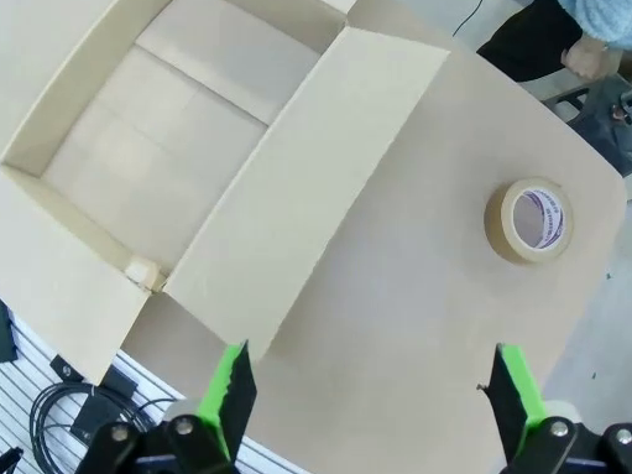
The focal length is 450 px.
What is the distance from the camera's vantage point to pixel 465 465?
0.511m

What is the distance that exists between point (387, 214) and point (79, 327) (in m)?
0.374

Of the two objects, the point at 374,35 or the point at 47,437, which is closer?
the point at 374,35

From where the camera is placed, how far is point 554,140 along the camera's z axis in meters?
0.562

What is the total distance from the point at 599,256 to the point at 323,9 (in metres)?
0.509

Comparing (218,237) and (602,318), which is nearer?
(218,237)

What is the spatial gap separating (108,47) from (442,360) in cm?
57.5

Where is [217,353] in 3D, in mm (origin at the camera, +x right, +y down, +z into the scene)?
(-118, 138, 503)

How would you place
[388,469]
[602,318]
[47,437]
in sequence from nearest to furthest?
[388,469] < [47,437] < [602,318]

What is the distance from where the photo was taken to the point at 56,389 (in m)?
0.594

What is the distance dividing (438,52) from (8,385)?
2.705 ft

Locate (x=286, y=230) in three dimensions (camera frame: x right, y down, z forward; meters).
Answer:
(-0.027, -0.006, 0.397)

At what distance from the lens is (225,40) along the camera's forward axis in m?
0.534

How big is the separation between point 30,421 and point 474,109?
0.847 metres

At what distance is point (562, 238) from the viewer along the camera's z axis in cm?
49.8

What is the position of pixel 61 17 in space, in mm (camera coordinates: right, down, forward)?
(-291, -242, 394)

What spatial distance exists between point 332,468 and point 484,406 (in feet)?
0.697

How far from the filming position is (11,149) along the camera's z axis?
0.411m

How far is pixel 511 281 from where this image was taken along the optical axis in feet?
1.764

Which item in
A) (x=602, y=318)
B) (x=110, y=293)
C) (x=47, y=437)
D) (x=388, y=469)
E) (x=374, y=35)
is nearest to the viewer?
(x=110, y=293)

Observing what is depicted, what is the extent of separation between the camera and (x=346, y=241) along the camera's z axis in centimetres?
52.6

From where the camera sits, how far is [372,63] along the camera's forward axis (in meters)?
0.425
